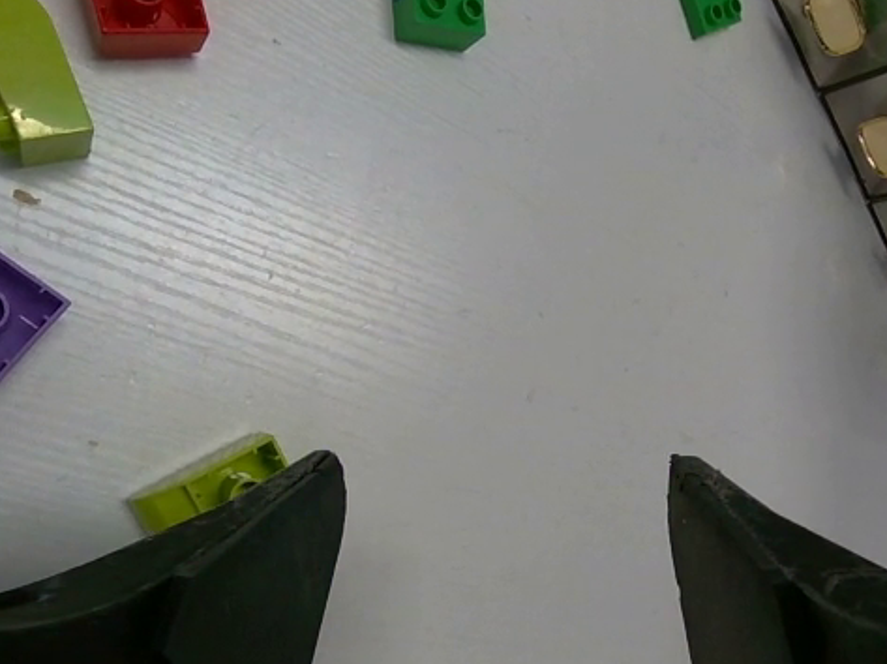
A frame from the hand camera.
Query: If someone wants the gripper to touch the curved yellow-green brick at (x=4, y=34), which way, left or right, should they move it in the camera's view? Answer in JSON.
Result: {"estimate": "left"}
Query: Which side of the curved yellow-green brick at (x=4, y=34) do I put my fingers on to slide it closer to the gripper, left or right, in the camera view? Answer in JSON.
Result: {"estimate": "left"}
